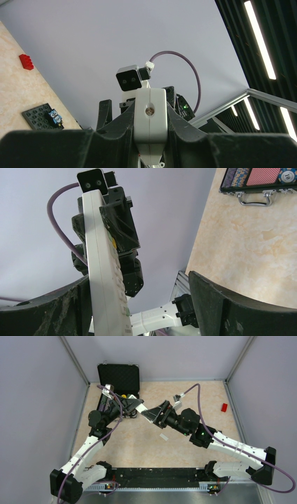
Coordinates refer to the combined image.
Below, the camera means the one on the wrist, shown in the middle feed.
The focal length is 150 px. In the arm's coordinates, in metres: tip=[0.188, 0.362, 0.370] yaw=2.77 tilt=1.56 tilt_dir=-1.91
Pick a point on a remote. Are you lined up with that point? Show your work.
Remote: at (105, 273)
Going straight down, the gripper lands at: (144, 273)
Offset right in the image ≈ 0.017 m (measured parallel to the ground, though from here the point appears left of the landing spot)
Offset up in the image ≈ -0.017 m
Image right, in the arm's axes = (cos(yaw), sin(yaw)) = (cos(2.77), sin(2.77)) = (-0.932, 0.363)
Image up, in the arm's axes = (-sin(yaw), cos(yaw)) = (-0.363, -0.932)
Move = offset right × image right + offset up × image up = 0.017 × (-0.932, 0.363) + (-0.017) × (-0.363, -0.932) = (-0.010, 0.022) m
New position = tip + move = (0.188, 0.362) + (-0.010, 0.022) = (0.178, 0.384) m
Distance to move = √((-0.010)² + 0.022²) = 0.024 m
Lined up (within 0.02 m)? 0.024 ≥ 0.02, so no
